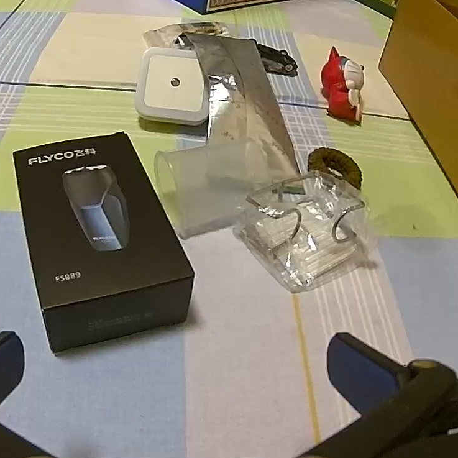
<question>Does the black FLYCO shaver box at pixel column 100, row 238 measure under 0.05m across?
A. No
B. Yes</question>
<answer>A</answer>
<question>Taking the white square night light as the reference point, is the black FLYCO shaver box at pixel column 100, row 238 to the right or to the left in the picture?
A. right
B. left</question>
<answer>B</answer>
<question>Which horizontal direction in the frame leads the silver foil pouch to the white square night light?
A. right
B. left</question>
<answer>B</answer>
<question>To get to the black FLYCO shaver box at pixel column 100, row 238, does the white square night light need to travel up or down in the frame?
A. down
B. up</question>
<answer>A</answer>
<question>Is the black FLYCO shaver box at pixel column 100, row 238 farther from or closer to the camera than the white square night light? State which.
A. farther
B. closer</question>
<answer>B</answer>
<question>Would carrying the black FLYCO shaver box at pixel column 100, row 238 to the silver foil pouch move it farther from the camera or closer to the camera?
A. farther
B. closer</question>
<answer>A</answer>
